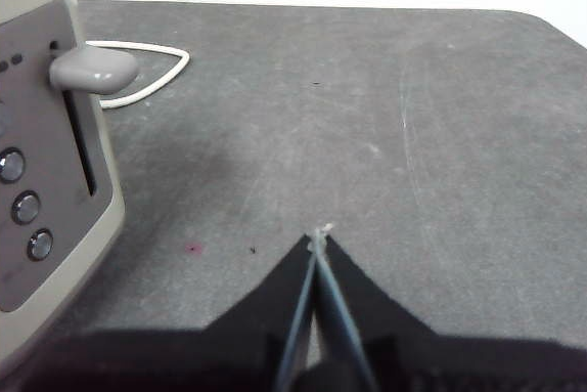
Report fingertip-to-grey button seen at (26, 207) range. Use mm.
133 millimetres
What lateral offset do the fingertips have to make up to be aligned with the toaster, in mm?
119 millimetres to the left
Distance of the toaster from the lens, in mm?
205 millimetres
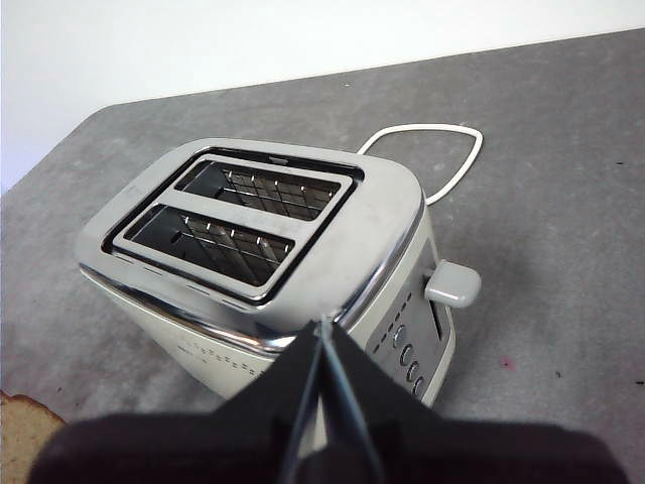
Report fingertip-to-toaster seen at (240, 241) range. Use mm.
189 millimetres
What lateral offset do the fingertips have to make up to be aligned with the grey button seen at (401, 333), in mm?
42 millimetres to the right
Distance of the grey button seen at (401, 333) from the lens, in mm?
268 millimetres
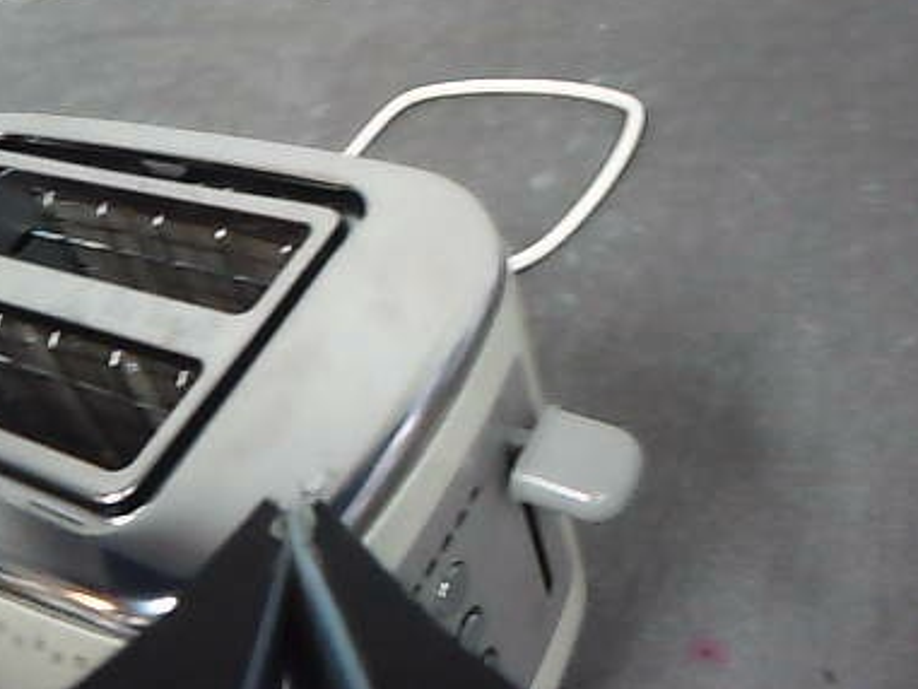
Report fingertip-to-toaster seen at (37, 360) range. Use mm.
213 millimetres
What lateral offset do the fingertips have to make up to be aligned with the button seen at (449, 591), in mm?
35 millimetres to the right
Distance of the button seen at (449, 591) from the lens, in mm?
268 millimetres
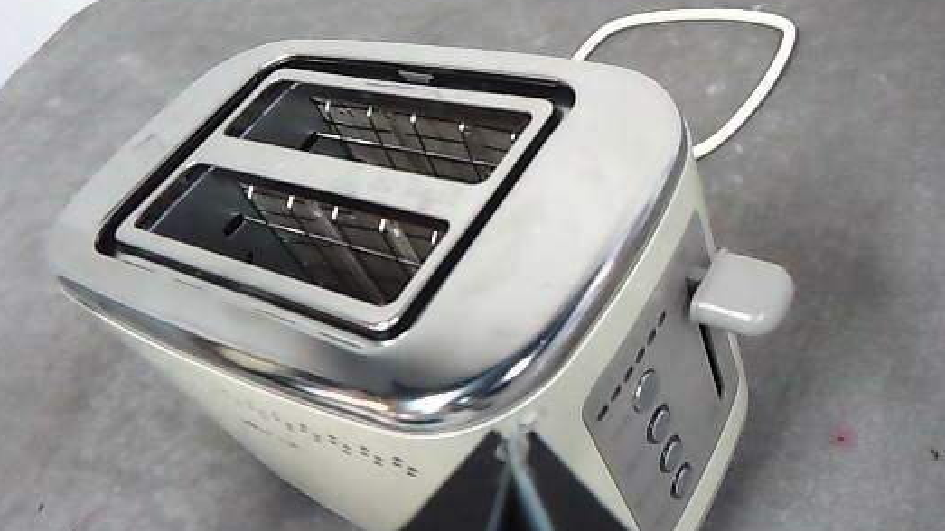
Report fingertip-to-grey button seen at (669, 457) range. Use mm.
168 millimetres
What lateral offset do the fingertips have to make up to be aligned with the toaster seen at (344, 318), in mm?
54 millimetres to the left
Distance of the toaster from the lens, in mm?
243 millimetres
